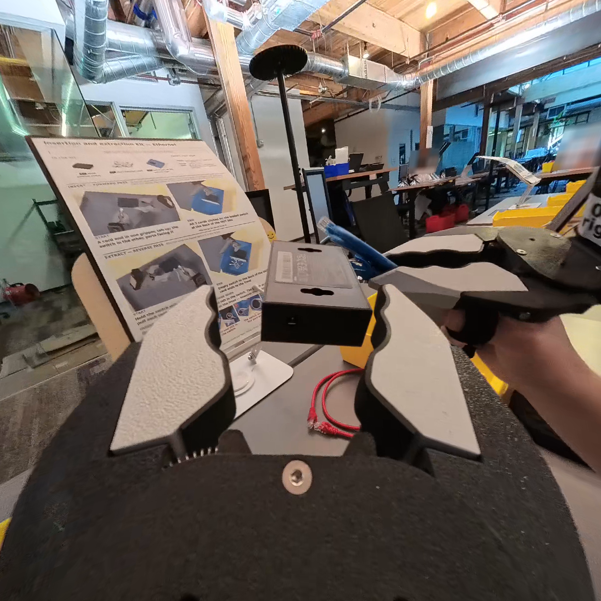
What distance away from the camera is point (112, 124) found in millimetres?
3227

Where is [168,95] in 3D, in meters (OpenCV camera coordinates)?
(-1.749, -2.711, 3.342)

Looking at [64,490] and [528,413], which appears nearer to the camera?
[64,490]

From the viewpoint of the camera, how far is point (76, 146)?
1.353 feet

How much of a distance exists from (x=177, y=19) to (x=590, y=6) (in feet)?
17.213

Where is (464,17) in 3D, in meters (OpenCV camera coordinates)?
(2.695, -4.639, 4.132)

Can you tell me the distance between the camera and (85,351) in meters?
2.487

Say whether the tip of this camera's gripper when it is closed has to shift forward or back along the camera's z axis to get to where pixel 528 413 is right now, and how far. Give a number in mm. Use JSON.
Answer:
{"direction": "forward", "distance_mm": 229}

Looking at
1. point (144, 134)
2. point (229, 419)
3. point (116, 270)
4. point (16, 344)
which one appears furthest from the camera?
point (144, 134)

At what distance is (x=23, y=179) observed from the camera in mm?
4905

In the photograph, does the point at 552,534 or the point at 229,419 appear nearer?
the point at 552,534

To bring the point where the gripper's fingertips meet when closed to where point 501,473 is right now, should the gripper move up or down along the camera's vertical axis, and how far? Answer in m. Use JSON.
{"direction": "down", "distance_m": 0.046}

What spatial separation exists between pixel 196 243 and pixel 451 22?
6.607m

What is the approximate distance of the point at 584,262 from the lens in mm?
164

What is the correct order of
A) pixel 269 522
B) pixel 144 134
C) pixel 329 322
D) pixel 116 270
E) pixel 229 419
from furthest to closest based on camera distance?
pixel 144 134
pixel 116 270
pixel 329 322
pixel 229 419
pixel 269 522

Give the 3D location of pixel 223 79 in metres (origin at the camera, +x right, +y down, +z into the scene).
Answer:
(-0.785, -2.269, 2.588)

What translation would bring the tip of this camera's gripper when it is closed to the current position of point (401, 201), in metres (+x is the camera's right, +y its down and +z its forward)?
(1.868, -1.823, 4.533)

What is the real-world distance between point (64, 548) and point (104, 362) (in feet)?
9.259

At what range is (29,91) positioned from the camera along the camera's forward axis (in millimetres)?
3511

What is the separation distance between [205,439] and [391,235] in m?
1.694

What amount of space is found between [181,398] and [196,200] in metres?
0.470

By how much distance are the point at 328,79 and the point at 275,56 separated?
435.2 centimetres

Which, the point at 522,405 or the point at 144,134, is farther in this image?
the point at 144,134

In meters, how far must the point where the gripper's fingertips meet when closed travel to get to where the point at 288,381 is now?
0.444

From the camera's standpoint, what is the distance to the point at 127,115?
337.8 centimetres

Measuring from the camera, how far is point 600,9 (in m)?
3.561

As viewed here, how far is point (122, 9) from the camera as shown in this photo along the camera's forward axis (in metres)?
2.765
